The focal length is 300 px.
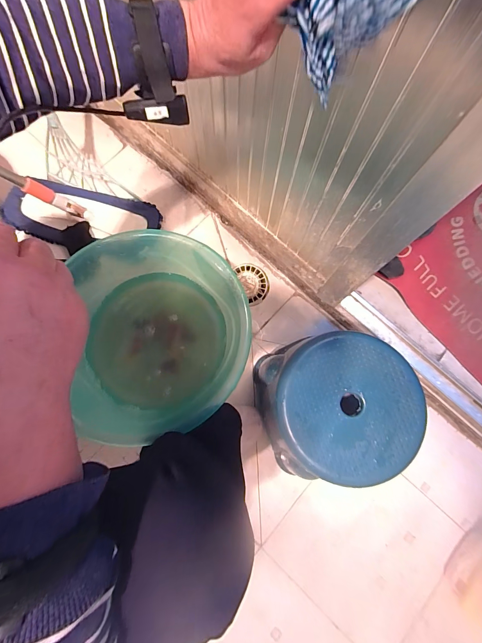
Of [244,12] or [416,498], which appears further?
[416,498]

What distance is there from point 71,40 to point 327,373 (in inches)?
19.41

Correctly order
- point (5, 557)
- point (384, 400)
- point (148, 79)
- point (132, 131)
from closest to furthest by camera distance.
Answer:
point (5, 557)
point (148, 79)
point (384, 400)
point (132, 131)

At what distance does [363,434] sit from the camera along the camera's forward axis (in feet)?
1.526

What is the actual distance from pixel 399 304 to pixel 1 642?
2.503 feet

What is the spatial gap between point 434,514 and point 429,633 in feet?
0.660

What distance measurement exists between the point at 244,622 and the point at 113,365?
555mm

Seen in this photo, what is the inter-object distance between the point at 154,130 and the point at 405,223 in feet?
1.985

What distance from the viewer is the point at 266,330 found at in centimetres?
73.1

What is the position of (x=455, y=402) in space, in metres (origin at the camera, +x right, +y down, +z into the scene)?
(0.461, 0.172, 0.648)

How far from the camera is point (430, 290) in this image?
2.362 ft

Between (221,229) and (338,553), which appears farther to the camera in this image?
(221,229)

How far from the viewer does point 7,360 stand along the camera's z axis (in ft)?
0.537

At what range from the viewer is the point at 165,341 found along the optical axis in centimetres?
68.6

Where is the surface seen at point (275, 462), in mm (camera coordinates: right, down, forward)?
(75, 297, 654)

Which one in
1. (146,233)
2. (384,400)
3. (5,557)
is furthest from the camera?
(146,233)

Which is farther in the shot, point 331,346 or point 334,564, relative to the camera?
point 334,564

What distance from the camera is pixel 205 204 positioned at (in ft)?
2.551

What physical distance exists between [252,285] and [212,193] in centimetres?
23.4

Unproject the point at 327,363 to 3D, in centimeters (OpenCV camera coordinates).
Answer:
(14.0, 6.6, 49.0)

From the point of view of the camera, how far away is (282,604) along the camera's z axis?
0.603 meters

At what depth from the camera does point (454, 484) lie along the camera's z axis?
0.655m

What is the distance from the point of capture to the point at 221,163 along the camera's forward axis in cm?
64.5
